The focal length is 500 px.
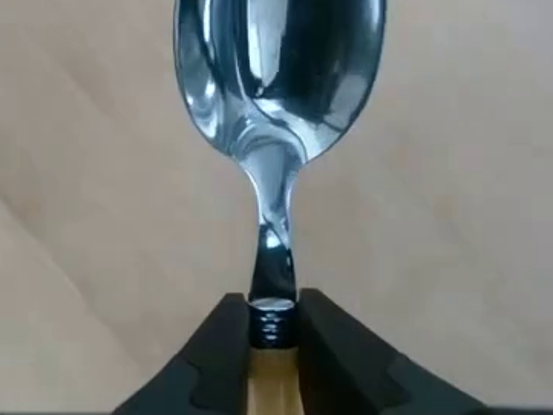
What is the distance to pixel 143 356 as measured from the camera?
0.151 metres

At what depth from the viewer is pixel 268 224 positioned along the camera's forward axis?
0.330ft

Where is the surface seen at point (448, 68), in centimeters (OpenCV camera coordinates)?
(5.4, -4.5, 16.9)

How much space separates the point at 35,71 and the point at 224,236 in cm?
9.6

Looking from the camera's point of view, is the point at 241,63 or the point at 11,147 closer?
the point at 241,63

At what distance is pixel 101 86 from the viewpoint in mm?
173

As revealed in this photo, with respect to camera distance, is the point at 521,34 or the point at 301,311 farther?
the point at 521,34

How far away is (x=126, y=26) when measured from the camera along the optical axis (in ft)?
0.585

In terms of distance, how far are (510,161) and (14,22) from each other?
18.2 centimetres

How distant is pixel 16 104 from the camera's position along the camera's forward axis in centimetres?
17.3

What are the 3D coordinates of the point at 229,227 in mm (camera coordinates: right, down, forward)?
(-16, 6, 159)

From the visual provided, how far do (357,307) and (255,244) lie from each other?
0.037m

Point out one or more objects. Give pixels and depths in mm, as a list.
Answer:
- spoon (281, 42): 102 mm

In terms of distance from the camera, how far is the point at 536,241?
155 mm

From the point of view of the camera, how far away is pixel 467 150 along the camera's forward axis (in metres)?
0.162

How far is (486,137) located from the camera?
163 mm

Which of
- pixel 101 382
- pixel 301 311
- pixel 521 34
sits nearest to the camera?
pixel 301 311

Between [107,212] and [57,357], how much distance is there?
0.050 meters
